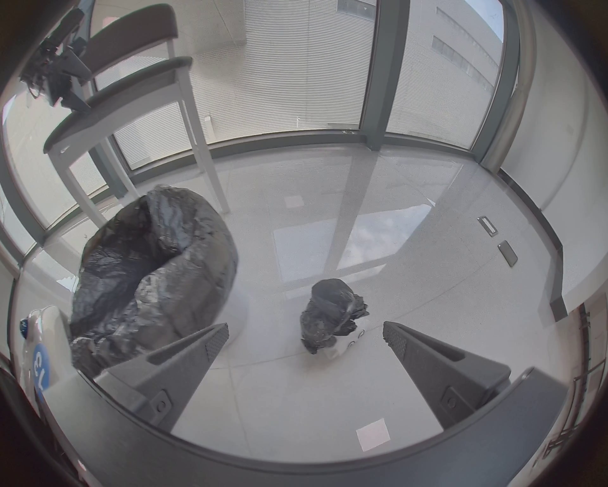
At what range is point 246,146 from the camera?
28.38 inches

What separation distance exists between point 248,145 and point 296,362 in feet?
2.916

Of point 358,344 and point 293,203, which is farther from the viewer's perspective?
point 293,203

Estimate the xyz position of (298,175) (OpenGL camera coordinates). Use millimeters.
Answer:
(-19, 276, -630)

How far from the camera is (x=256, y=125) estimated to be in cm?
72.3

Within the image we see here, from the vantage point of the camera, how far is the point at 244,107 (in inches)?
25.06

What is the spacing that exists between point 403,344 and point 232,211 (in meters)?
0.546

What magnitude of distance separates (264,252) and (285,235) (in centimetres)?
7.4

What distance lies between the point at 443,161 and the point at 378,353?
1.301 metres

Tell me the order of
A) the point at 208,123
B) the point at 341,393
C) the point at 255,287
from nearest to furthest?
1. the point at 341,393
2. the point at 255,287
3. the point at 208,123

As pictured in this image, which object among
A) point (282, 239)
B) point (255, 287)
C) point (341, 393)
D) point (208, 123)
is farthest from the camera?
point (208, 123)

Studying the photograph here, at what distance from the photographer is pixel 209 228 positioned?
169mm

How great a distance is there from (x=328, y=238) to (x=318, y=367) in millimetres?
309

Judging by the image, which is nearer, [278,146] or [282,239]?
[282,239]

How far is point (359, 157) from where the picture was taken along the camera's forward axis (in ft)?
2.460

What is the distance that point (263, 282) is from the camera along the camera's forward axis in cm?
37.1

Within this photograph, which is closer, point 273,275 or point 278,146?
point 273,275

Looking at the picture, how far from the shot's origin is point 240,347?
11.38 inches

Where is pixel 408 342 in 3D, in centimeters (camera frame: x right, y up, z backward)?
(5.3, -5.0, -6.6)

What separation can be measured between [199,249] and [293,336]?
0.254m

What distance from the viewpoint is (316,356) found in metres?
0.284

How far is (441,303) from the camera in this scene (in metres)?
0.325

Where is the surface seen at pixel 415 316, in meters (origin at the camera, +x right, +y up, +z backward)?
(0.258, -0.167, -0.313)
